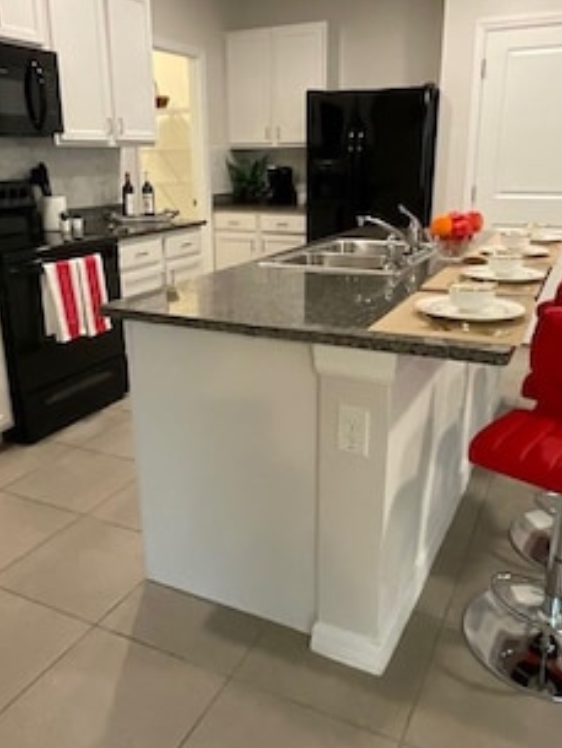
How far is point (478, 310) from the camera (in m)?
1.48
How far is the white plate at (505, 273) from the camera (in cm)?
194.3
